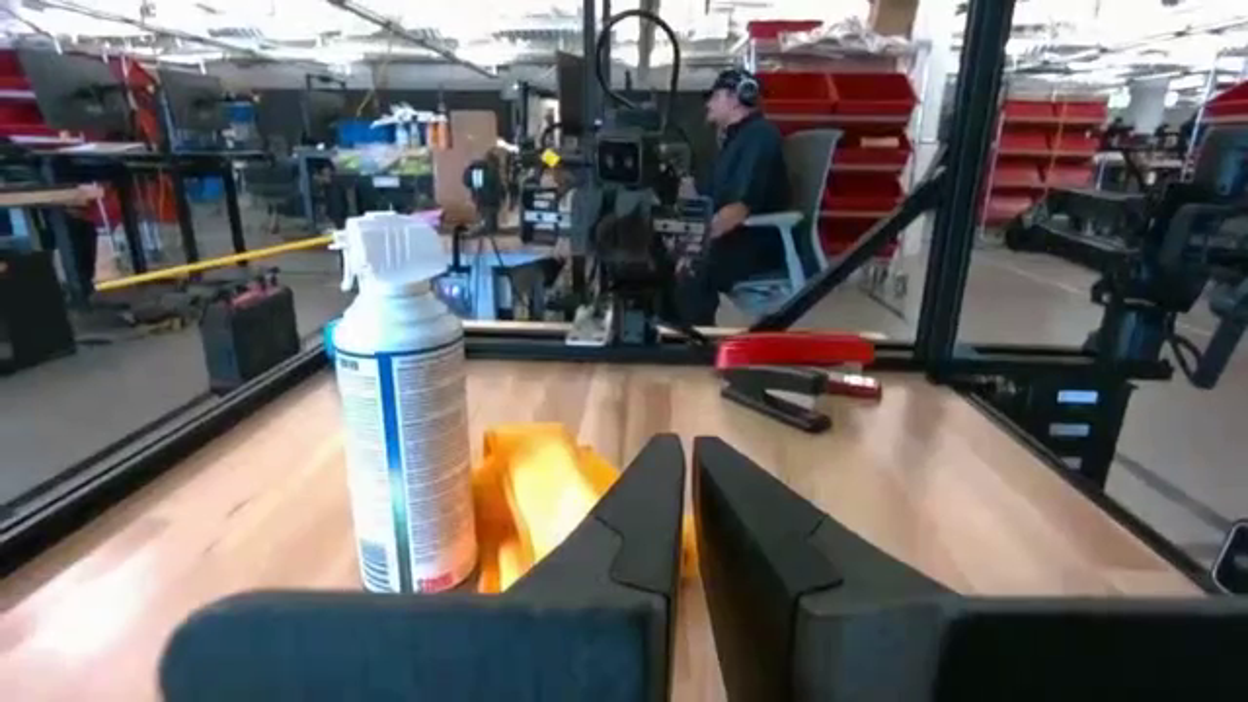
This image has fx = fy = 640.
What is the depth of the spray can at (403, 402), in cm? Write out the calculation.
Physical size ≈ 6.1 cm
Opposite edges: (343, 406), (465, 398)
Size in the image = √((465 − 343)² + (406 − 398)²) = 122 px
Depth = focal length × physical size ÷ size in the image = 640 × 6.1 ÷ 122 = 32.0 cm
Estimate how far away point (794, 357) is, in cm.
68.7
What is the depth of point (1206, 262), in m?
0.664
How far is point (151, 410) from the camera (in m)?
2.414
